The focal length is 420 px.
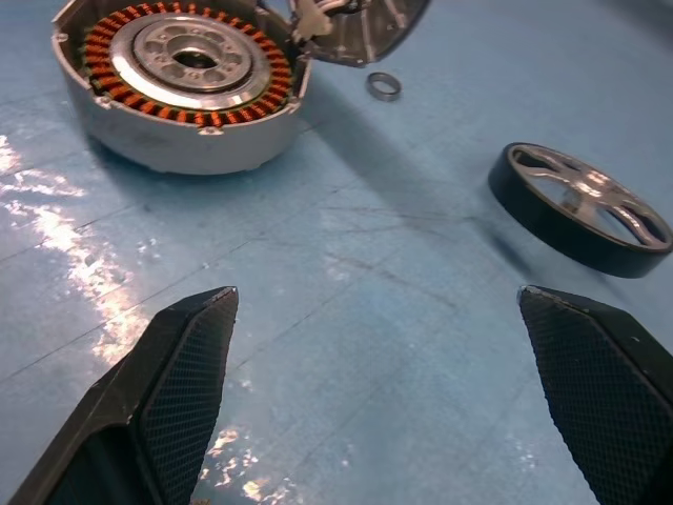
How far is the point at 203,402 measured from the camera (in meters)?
0.08

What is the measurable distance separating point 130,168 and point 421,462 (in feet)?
0.49

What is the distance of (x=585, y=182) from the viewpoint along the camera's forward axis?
202 mm

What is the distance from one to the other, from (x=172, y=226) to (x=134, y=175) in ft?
0.09

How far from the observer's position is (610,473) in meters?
0.07

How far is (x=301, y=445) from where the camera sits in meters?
0.13

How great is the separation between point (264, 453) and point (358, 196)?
0.363ft

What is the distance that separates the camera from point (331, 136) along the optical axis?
20.2cm

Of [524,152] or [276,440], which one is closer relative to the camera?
[276,440]

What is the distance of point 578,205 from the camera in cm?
19.1

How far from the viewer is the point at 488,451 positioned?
143 millimetres

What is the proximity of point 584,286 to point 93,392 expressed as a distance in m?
0.21

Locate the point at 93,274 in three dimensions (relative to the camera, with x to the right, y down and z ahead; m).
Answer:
(-0.079, 0.007, 0.136)

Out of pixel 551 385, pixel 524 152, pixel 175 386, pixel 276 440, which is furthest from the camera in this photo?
pixel 524 152

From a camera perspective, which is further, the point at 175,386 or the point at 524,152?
the point at 524,152

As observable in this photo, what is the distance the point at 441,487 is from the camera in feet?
0.44

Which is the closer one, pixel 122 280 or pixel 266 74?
pixel 122 280

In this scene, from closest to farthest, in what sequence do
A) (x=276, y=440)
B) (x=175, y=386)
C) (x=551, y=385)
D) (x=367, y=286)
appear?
(x=175, y=386)
(x=551, y=385)
(x=276, y=440)
(x=367, y=286)

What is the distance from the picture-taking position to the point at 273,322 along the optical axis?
0.476 ft

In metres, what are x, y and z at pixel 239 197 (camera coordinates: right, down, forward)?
(-0.038, -0.023, 0.168)

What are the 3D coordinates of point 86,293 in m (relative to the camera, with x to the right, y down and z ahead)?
(-0.079, 0.013, 0.133)

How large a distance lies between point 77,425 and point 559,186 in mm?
212

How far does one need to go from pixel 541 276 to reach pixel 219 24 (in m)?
0.18
